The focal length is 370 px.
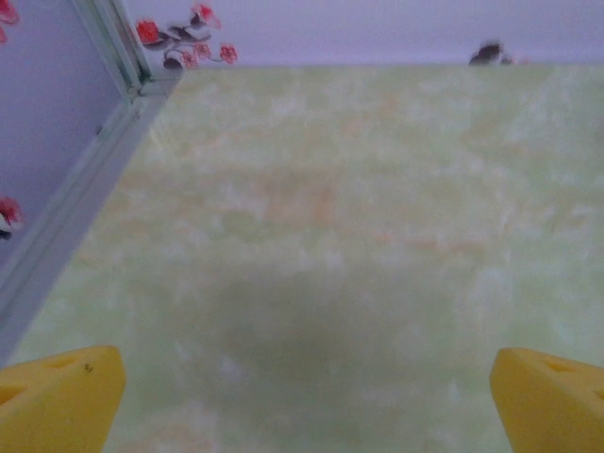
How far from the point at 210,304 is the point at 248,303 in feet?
0.077

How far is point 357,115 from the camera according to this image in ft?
1.077

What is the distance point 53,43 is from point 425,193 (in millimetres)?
364

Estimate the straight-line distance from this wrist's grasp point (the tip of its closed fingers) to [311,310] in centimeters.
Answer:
12.4

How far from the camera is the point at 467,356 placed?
19.4 centimetres

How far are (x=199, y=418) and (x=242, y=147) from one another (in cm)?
20.9

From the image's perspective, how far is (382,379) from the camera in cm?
19.0

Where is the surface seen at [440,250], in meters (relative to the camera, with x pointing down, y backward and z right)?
(0.015, -0.235, 0.088)

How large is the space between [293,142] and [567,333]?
0.750 ft

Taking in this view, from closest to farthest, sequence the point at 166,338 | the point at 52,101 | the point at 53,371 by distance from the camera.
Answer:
the point at 53,371, the point at 166,338, the point at 52,101

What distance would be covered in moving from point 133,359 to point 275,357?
0.081 m

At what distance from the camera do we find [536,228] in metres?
0.239

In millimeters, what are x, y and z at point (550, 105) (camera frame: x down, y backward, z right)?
(-104, -315, 213)

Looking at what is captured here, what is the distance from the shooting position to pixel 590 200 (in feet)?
0.816

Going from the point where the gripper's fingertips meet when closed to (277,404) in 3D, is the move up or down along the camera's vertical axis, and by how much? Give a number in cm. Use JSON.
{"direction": "down", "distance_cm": 6.1}

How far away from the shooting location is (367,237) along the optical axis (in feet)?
0.808

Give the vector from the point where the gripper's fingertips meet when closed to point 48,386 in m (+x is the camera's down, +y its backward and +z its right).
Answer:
(0.001, 0.026, -0.049)

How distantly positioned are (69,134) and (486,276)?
0.397m

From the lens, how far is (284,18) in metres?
0.386

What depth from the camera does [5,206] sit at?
0.311 metres

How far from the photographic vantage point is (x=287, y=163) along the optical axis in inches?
11.71

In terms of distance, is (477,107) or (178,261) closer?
(178,261)

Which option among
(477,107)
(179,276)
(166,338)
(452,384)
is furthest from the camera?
(477,107)

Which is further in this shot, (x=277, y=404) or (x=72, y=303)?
(x=72, y=303)

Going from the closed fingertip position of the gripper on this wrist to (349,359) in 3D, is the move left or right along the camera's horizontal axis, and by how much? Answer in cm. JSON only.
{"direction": "right", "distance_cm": 2.4}

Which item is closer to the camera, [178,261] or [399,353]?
[399,353]

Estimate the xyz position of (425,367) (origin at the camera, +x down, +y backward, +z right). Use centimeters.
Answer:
(7.4, -19.2, 6.4)
